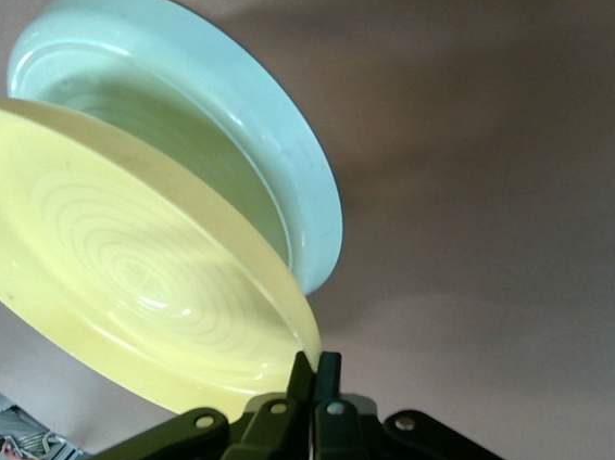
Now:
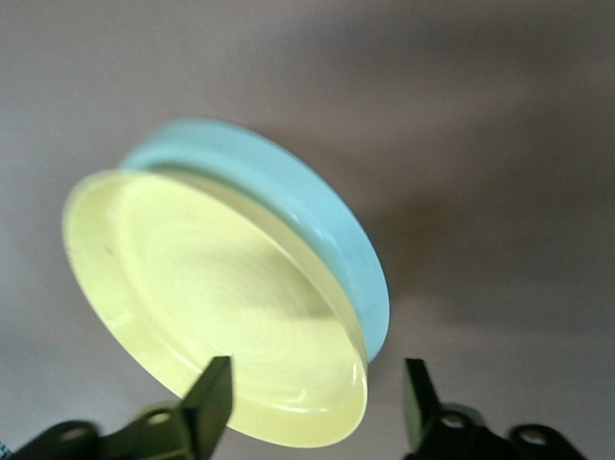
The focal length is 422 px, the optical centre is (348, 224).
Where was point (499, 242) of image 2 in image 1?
[465, 133]
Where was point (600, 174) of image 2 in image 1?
[591, 33]
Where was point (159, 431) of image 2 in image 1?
on the gripper
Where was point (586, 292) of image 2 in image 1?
[563, 192]
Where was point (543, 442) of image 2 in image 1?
on the gripper
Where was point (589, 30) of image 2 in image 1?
out of view
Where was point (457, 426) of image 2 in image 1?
on the gripper
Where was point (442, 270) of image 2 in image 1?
[400, 172]
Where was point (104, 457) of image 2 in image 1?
on the gripper
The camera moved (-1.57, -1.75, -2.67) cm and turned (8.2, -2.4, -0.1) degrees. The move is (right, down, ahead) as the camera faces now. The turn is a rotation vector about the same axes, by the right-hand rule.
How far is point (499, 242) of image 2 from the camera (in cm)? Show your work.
In image 1: (465, 133)
Lens distortion: small
With the camera's turn undone = (465, 133) rotated by (-8.2, 2.4, 0.1) degrees = (482, 194)
Parallax in y = 194 - 242 = -48 px
Pixels from centre = 194 - 224 = -30 px
Depth = (focal length * move down - pixels from centre * move ahead) / parallax = (422 * (-1.75) - (-30) * (-2.67)) / (-48) = (-738.5 - 80.1) / (-48) = -818.6 / (-48) = 17.1 cm
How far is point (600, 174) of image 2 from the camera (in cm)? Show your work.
In image 1: (591, 33)
Lens distortion: small
With the camera's turn undone = (591, 33) rotated by (-8.2, 2.4, 0.1) degrees = (602, 99)
Parallax in y = 99 - 174 = -75 px
Pixels from centre = 99 - 224 = -125 px
Depth = (focal length * move down - pixels from centre * move ahead) / parallax = (422 * (-1.75) - (-125) * (-2.67)) / (-75) = (-738.5 - 333.75) / (-75) = -1072.25 / (-75) = 14.3 cm
